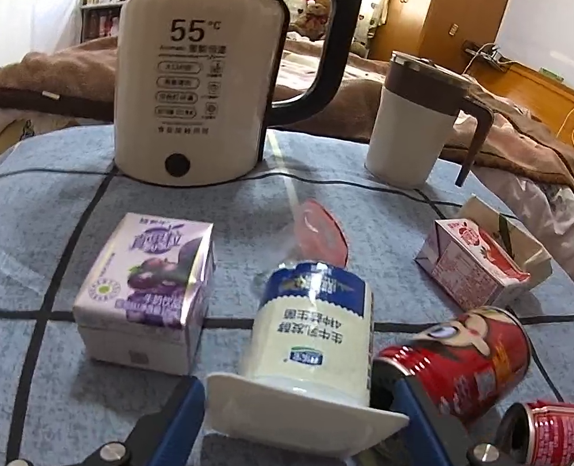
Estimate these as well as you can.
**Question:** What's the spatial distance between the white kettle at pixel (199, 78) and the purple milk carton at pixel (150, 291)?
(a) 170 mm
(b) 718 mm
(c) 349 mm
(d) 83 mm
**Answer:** a

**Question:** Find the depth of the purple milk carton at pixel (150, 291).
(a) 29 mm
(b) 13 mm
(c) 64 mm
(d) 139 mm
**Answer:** d

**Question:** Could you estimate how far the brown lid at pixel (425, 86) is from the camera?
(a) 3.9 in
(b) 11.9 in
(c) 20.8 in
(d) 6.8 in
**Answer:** b

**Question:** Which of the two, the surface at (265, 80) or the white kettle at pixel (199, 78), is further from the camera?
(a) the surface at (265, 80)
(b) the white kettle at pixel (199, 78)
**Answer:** a

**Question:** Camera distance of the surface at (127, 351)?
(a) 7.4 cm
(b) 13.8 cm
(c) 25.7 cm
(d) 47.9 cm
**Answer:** b

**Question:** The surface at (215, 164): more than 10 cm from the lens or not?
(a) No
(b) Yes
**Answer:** b

